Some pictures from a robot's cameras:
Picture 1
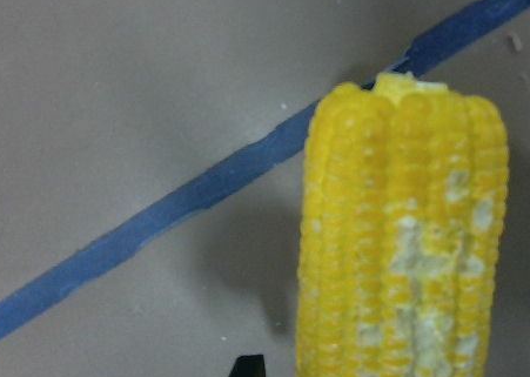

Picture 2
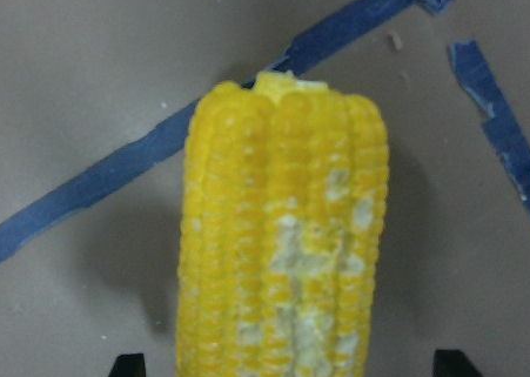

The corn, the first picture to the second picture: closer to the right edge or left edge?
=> left edge
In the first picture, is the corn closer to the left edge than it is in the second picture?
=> no
